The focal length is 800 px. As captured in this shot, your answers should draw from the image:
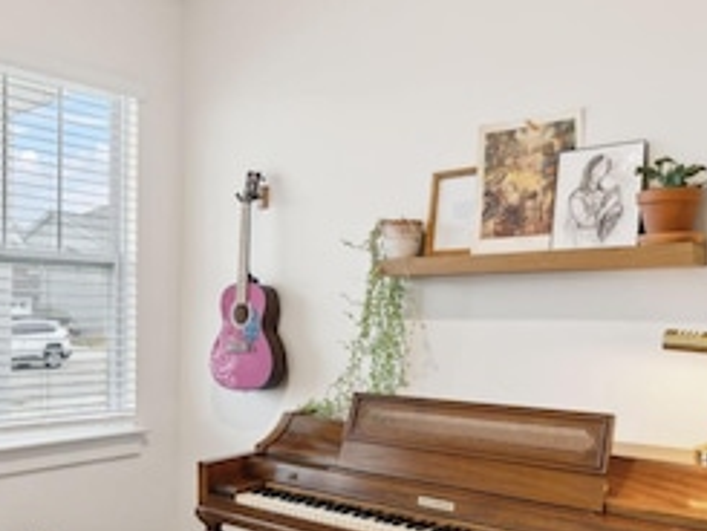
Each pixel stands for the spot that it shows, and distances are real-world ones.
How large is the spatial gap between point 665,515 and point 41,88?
104 inches

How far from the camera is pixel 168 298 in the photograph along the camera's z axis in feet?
12.0

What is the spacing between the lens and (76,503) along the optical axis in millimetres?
3162

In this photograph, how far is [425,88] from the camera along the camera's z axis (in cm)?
303

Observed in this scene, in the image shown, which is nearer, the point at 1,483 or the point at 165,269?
the point at 1,483

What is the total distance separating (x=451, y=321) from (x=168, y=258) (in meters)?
1.42

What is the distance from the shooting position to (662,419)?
2.53 metres

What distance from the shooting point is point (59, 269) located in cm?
324

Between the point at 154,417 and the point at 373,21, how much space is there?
75.2 inches

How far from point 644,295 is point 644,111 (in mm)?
538

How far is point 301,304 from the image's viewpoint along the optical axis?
329 cm

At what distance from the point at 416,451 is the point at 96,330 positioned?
1.68 m

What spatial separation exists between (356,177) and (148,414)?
1.42 meters

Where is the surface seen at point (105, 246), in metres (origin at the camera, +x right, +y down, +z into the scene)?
(-1.11, -0.08, 3.43)

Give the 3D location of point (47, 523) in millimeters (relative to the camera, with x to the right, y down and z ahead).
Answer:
(-1255, 1063, 3043)

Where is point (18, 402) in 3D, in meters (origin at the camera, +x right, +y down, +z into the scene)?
(-1.38, 0.56, 3.05)

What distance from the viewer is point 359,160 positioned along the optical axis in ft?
10.4

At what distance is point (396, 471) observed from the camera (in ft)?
7.83

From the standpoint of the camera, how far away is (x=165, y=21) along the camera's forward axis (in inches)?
146

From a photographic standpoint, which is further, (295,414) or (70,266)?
(70,266)
